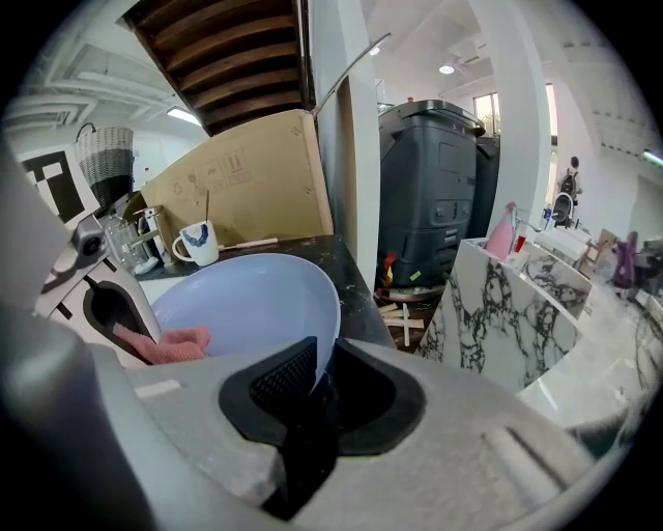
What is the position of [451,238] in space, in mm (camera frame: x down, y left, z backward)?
(-134, -652, -703)

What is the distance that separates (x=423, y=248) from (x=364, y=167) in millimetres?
484

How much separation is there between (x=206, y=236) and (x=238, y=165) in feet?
0.56

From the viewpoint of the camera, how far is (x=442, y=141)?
47.5 centimetres

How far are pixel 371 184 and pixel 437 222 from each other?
0.39 m

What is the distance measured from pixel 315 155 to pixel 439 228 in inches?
26.92

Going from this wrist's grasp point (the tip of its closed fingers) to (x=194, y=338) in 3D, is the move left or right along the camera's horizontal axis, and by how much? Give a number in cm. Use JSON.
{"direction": "left", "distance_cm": 10.5}

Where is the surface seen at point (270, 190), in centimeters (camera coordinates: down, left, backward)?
(-16.2, 12.6, -31.8)

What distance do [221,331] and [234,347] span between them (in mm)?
32

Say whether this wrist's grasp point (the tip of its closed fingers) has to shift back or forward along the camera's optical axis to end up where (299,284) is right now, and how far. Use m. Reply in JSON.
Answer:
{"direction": "forward", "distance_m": 0.076}

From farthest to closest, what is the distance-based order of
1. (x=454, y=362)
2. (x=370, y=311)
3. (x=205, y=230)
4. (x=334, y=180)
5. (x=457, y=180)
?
(x=334, y=180), (x=457, y=180), (x=454, y=362), (x=205, y=230), (x=370, y=311)

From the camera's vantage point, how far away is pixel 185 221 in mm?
330

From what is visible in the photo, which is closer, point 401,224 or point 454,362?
point 454,362

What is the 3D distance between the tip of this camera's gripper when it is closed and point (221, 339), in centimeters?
12.9

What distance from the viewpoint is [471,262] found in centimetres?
40.6

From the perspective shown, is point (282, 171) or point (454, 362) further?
point (454, 362)

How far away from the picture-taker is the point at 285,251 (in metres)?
0.34

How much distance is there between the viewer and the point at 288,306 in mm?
174

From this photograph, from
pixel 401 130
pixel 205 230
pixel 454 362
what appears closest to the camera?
pixel 205 230

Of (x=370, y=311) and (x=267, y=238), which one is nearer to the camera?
(x=370, y=311)

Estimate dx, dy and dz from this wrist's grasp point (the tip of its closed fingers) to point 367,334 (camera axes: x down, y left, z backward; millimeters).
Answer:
(19, -47, -43)

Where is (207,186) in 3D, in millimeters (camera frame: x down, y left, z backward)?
(-178, 278, -289)

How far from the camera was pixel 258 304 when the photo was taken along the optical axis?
187 millimetres

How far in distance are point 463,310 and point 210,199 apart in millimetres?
840

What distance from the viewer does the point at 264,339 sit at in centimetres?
14.8

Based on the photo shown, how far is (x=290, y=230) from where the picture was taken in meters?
0.39

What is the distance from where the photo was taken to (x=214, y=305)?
18.5 cm
